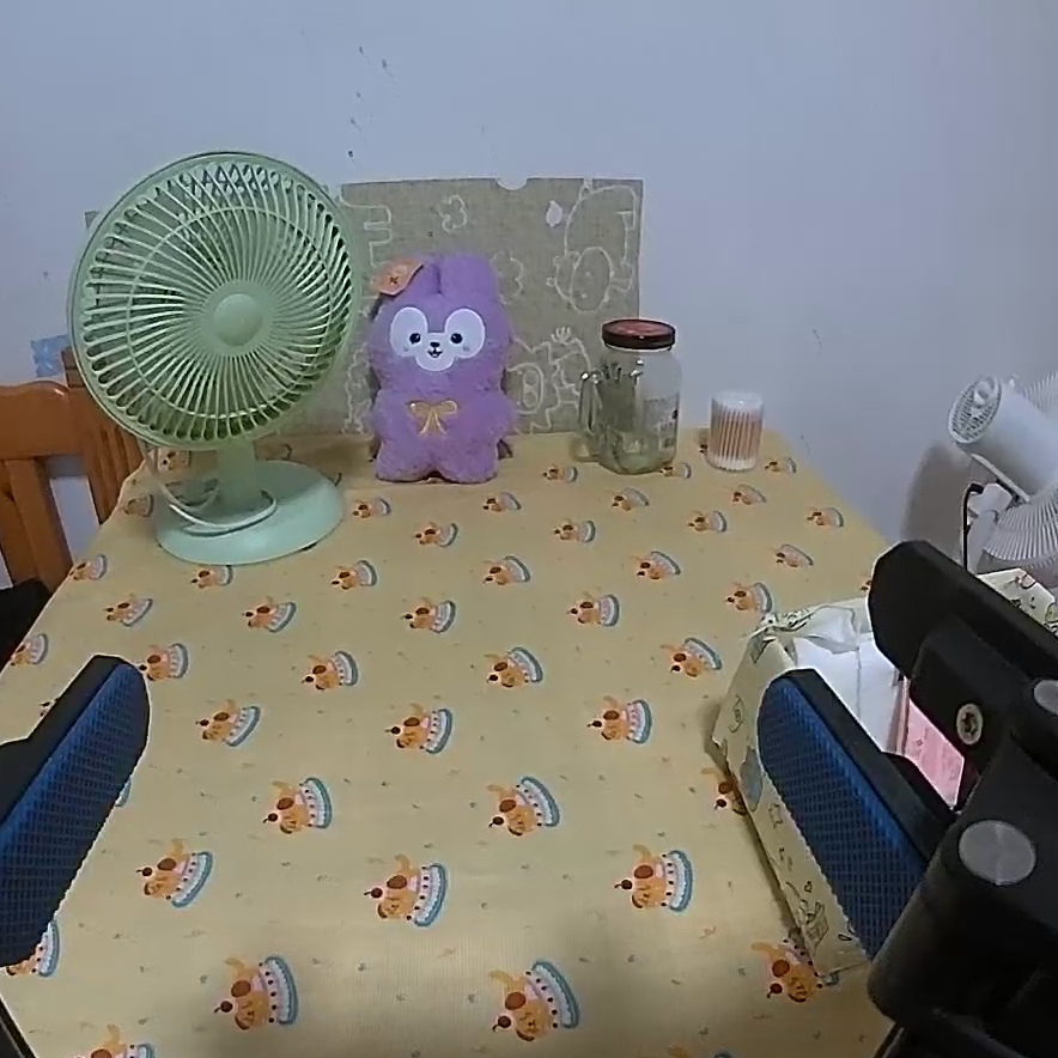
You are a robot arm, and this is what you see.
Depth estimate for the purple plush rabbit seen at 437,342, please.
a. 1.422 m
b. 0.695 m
b
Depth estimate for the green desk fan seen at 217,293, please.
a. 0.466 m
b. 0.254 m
a
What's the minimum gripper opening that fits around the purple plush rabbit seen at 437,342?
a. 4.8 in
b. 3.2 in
a
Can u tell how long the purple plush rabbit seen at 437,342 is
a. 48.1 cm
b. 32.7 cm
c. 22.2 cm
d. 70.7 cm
c
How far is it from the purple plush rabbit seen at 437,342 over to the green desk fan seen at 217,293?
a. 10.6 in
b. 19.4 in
a
